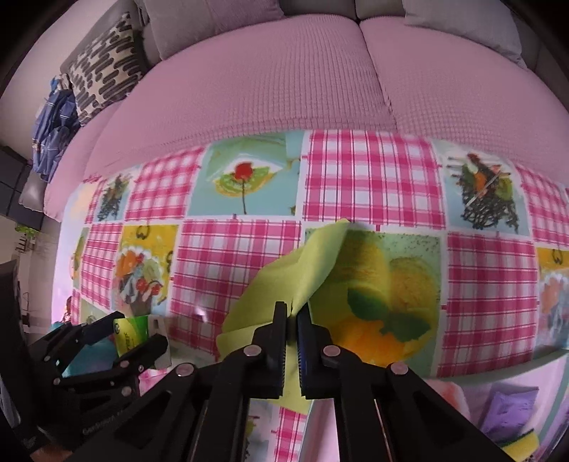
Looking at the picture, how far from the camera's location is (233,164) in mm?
207

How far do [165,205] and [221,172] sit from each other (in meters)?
0.080

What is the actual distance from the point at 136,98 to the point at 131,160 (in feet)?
1.027

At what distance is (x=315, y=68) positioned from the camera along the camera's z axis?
0.247 metres

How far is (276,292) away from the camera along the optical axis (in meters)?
0.155

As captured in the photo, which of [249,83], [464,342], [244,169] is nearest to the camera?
[464,342]

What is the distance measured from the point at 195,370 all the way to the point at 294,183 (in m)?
0.163

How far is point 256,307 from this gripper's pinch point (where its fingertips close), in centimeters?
4.0

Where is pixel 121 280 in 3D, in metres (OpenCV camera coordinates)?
(-0.212, 0.037, 0.216)

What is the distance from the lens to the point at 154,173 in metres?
0.241

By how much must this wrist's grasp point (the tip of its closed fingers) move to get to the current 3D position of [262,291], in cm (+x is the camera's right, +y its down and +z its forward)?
(-2.0, -0.6, 3.2)

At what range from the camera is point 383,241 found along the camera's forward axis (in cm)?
15.8

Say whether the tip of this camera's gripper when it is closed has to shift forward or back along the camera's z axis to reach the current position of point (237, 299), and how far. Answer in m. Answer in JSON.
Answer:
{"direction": "forward", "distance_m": 0.047}

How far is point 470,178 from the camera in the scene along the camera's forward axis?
0.477ft

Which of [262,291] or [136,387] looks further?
[262,291]

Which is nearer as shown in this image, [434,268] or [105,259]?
[434,268]

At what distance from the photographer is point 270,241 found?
7.09 inches

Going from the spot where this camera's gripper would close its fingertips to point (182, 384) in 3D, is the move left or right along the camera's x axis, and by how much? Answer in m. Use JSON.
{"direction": "left", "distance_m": 0.035}

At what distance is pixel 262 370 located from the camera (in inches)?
2.79

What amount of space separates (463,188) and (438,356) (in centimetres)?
14.8

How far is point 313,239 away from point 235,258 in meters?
0.070

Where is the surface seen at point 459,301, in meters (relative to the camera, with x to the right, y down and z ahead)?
(0.136, 0.040, 0.131)

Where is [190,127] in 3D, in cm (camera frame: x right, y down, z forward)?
(-15.0, -18.8, 27.1)

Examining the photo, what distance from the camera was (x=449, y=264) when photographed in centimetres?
14.0

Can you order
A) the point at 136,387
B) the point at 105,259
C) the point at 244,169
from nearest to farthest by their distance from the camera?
the point at 136,387 → the point at 244,169 → the point at 105,259

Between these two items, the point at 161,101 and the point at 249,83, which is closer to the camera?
the point at 249,83

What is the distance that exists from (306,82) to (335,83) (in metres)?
0.041
